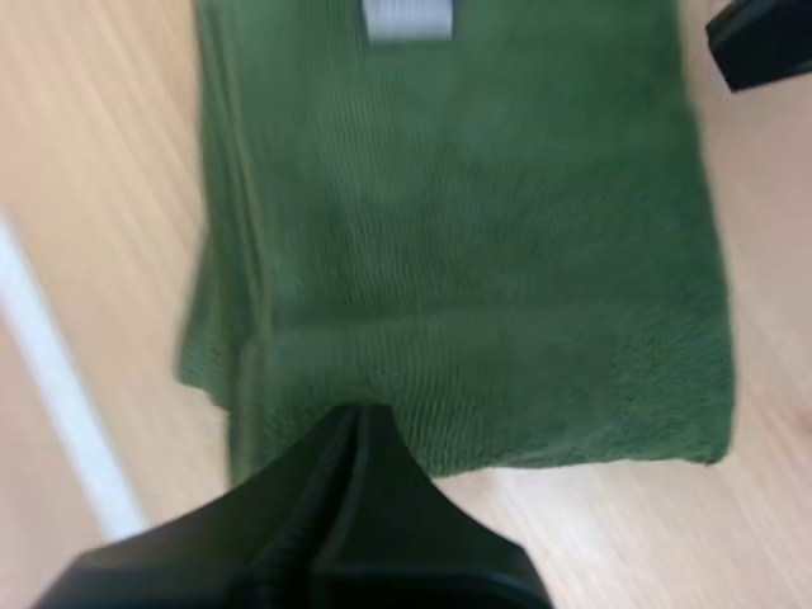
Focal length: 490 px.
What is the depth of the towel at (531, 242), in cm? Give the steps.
Physical size ~ 20.5 cm
Endpoints: (204, 242), (718, 242)
Size in pixels = 718 - 204 = 514 px
Distance from the camera = focal length * physical size / size in pixels = 490 * 20.5 / 514 = 19.5 cm
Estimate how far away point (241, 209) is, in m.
0.183
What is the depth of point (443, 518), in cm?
6.6
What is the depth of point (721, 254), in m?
0.201
